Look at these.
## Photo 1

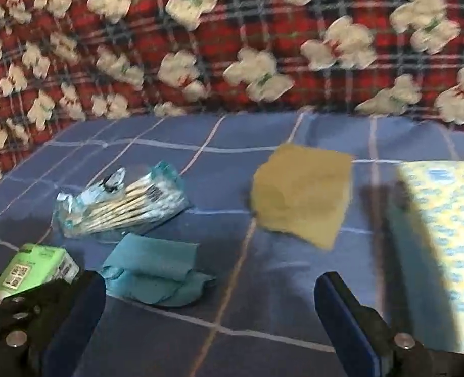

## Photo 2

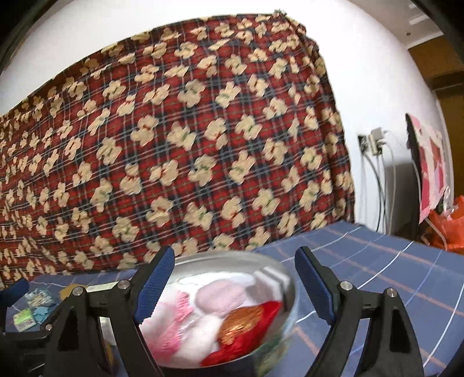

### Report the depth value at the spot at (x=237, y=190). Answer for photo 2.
That's 47.0 centimeters.

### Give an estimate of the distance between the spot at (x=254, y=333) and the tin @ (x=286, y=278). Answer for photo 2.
It's about 8.6 centimeters.

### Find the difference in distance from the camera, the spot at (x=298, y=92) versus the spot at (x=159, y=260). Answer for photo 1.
About 16.0 centimeters.

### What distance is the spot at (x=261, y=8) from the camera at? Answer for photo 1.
Looks like 28.1 centimeters.

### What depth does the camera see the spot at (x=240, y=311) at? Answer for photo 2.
That's 19.2 centimeters.

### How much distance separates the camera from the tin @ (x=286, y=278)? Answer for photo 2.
Estimated at 20.9 centimeters.

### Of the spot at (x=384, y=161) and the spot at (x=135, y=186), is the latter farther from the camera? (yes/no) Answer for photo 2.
no

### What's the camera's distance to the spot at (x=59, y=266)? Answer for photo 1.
I'd estimate 17.5 centimeters.

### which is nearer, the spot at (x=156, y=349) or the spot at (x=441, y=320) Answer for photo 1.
That would be the spot at (x=441, y=320).

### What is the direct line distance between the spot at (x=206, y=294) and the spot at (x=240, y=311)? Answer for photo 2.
7.4 centimeters

